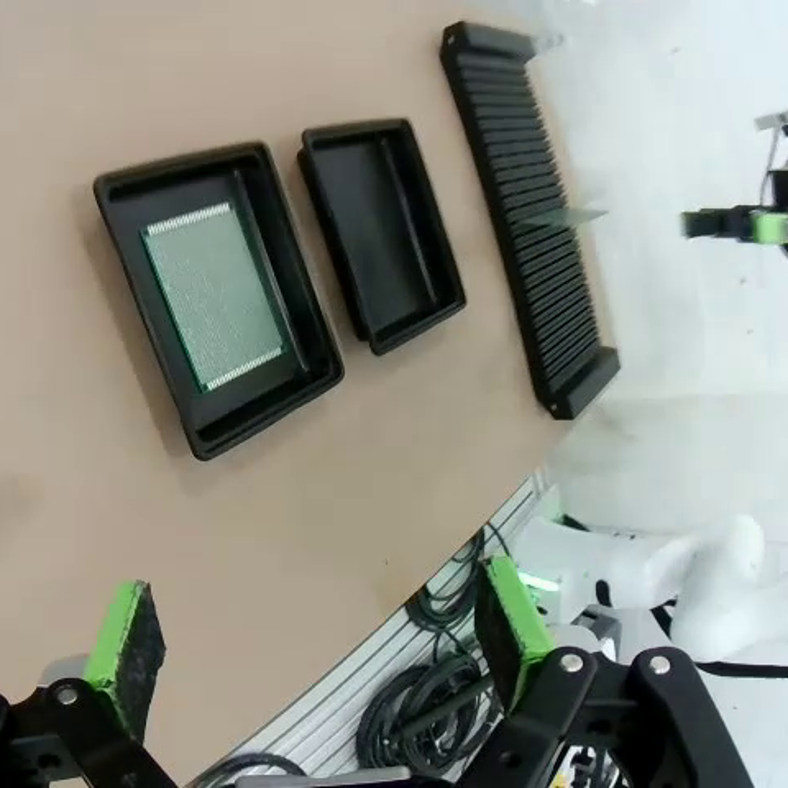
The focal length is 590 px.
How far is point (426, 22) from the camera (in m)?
0.579
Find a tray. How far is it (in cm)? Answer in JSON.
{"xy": [363, 168], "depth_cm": 49.8}
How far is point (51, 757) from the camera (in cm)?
8.7
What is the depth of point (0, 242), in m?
0.305
